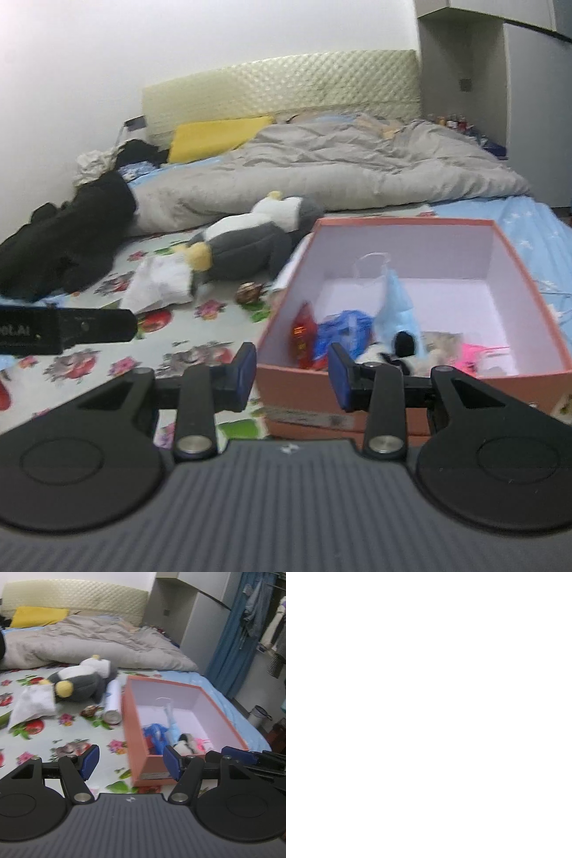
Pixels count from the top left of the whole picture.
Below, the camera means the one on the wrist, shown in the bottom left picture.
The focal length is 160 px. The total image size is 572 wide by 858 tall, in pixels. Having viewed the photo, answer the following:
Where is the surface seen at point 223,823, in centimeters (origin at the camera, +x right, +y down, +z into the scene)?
(2.9, 3.8, 4.3)

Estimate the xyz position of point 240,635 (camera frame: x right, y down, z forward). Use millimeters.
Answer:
(1355, -1058, 1756)

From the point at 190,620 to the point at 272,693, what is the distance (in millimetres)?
1476

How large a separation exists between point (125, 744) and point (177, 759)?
14.46 inches

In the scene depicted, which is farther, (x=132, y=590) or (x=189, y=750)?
(x=132, y=590)

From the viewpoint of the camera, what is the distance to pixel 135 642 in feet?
3.394

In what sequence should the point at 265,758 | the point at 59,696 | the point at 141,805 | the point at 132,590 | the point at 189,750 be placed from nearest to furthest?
the point at 141,805
the point at 265,758
the point at 189,750
the point at 59,696
the point at 132,590

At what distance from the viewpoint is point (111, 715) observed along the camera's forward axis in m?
0.496

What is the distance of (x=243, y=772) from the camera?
0.250ft

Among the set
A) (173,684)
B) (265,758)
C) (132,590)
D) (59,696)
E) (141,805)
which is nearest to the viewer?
(141,805)

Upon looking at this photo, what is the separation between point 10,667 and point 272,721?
2704mm

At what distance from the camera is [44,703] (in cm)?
42.8

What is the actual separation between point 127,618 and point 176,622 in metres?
0.673

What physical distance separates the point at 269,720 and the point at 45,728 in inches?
96.42

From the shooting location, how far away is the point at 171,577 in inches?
53.19

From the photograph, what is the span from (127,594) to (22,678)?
1.741 m

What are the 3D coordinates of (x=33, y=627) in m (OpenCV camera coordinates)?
(-1.054, -0.849, 1.162)

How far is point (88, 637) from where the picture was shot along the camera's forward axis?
36.16 inches

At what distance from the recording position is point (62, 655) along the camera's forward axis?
659 mm

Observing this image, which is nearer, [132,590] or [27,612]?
[27,612]

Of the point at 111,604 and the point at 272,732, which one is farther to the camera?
the point at 111,604

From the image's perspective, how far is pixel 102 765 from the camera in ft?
1.272

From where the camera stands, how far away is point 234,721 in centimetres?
74.2
